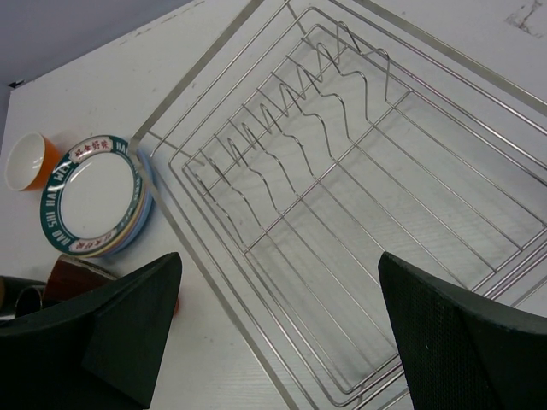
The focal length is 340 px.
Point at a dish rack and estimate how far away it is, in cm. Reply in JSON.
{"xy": [340, 144], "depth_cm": 41.8}
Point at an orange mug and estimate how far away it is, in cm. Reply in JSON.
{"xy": [32, 158], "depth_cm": 65.1}
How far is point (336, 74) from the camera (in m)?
0.440
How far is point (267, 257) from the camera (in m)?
0.428
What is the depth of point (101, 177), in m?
0.553
